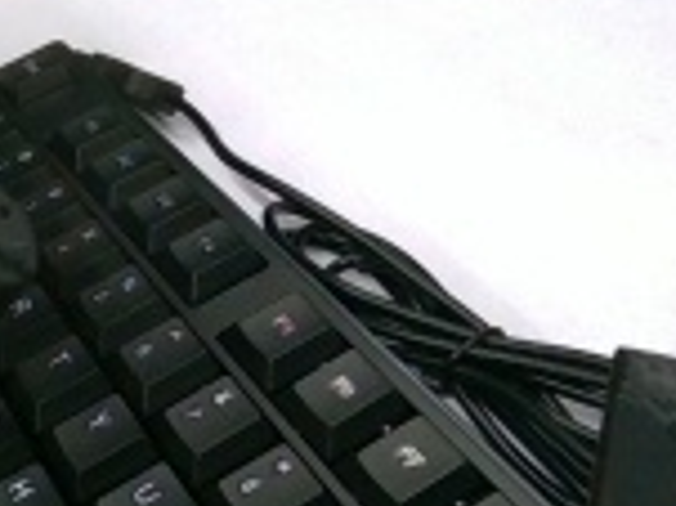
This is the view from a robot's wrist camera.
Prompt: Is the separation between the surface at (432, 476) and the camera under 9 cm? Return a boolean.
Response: false

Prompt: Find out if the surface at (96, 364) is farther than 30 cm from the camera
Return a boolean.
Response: false

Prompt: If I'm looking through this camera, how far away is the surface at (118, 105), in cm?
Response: 25.2 cm

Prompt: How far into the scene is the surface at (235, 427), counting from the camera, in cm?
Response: 17.2 cm

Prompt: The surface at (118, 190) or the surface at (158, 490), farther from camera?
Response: the surface at (118, 190)

